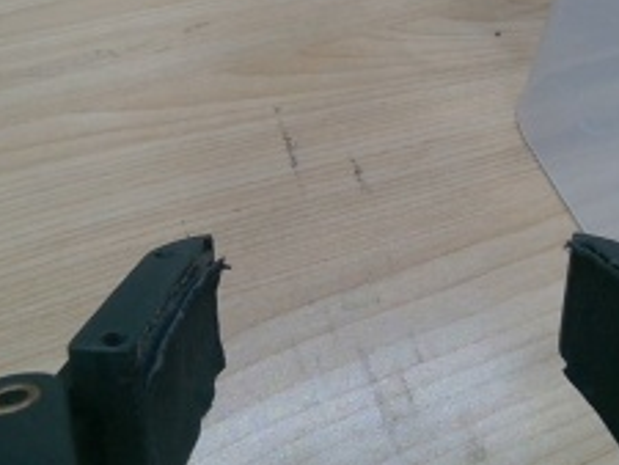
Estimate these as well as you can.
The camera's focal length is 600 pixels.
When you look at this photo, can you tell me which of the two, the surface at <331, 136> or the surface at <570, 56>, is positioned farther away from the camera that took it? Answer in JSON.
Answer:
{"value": "surface at <331, 136>"}
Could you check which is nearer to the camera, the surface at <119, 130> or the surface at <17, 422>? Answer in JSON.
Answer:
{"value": "surface at <17, 422>"}
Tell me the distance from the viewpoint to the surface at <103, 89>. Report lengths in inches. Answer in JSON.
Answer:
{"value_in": 9.5}
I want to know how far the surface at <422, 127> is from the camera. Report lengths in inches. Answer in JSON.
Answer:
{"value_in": 8.9}
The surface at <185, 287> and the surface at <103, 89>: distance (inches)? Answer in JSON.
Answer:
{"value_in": 7.0}
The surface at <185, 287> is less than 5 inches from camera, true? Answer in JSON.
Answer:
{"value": true}
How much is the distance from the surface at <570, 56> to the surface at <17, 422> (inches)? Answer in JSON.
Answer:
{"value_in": 7.0}
